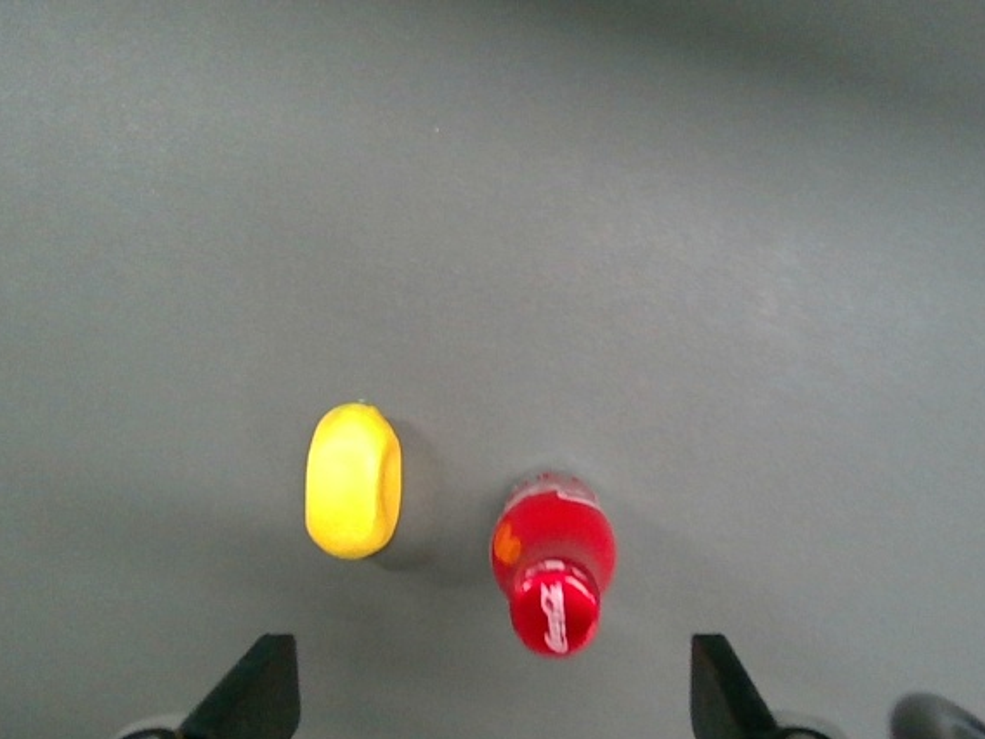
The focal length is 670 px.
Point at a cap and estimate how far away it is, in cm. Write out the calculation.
Location: (557, 599)
Edge pixels: (554, 559), (554, 656)
Span in the image = 656 - 559 = 97 px
Physical span ≈ 2.7 cm
Depth = focal length × physical span / span in the image = 670 × 2.7 / 97 = 18.6 cm
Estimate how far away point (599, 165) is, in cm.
36.8
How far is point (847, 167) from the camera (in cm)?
36.7
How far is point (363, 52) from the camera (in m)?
0.368
